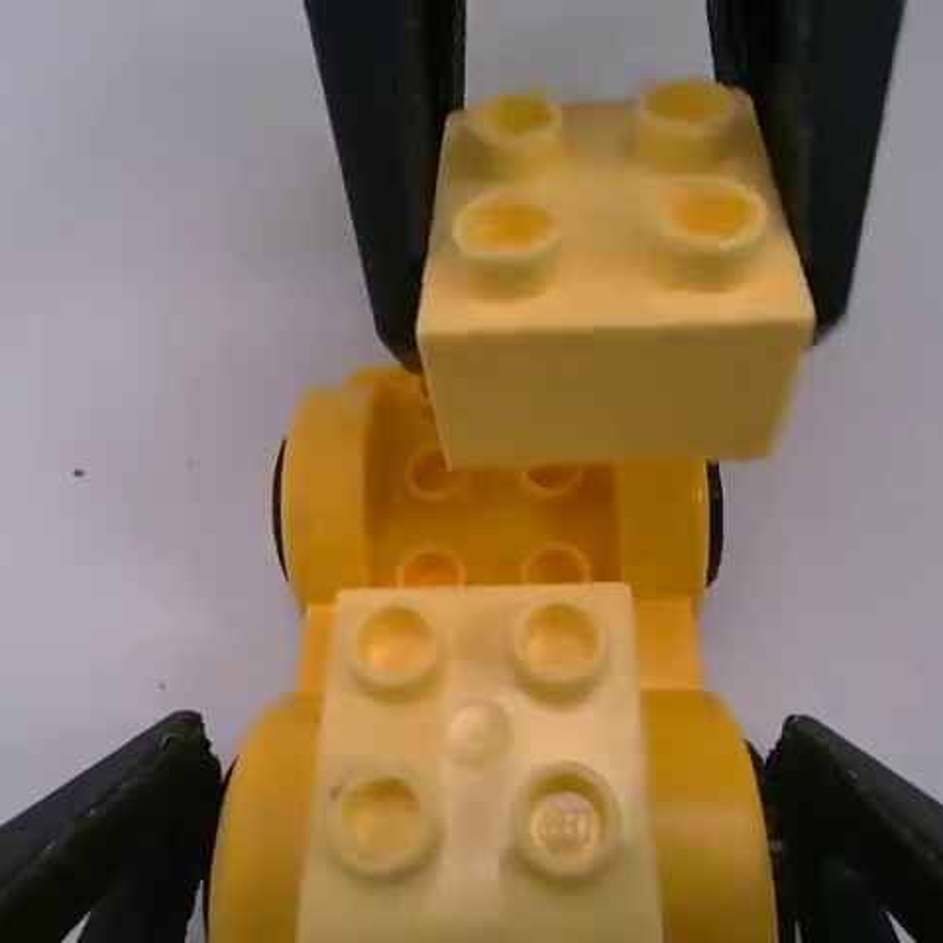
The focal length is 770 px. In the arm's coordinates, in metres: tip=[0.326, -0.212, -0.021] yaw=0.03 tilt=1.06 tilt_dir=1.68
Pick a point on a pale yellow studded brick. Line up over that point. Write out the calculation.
Pale yellow studded brick: at (478, 731)
Spot straight below the gripper: (488, 757)
Gap right in the picture: about 0.002 m
Gap up in the picture: about -0.004 m
Picture right, in the arm's axes = (cos(yaw), sin(yaw)) = (cos(0.03), sin(0.03)) = (1.000, 0.030)
Picture up, in the arm's axes = (-sin(yaw), cos(yaw)) = (-0.030, 1.000)
Move = gap right * picture right + gap up * picture up = 0.002 * (1.000, 0.030) + (-0.004) * (-0.030, 1.000) = (0.002, -0.004) m
Goal = tip + move = (0.326, -0.212) + (0.002, -0.004) = (0.328, -0.216) m
Distance to move = sqrt(0.002^2 + (-0.004)^2) = 0.004 m
Already lined up (within 0.02 m)? 0.004 < 0.02, so yes
